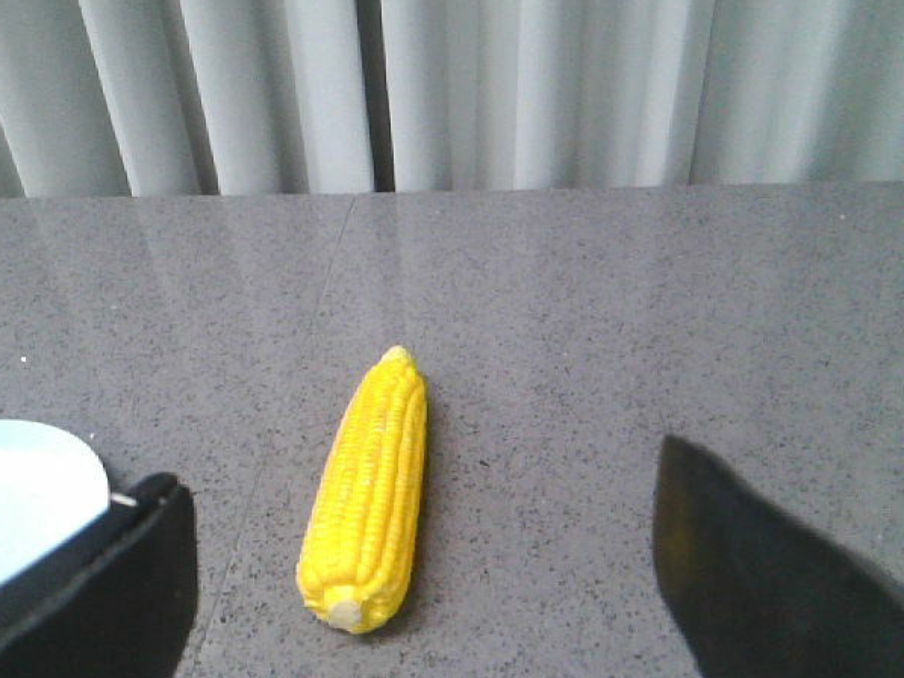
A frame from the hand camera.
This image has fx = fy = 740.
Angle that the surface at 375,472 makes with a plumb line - 73 degrees
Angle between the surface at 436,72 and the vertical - 1 degree
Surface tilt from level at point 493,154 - 90 degrees
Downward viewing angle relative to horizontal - 36 degrees
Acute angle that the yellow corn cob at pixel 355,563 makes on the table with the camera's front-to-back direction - 6 degrees
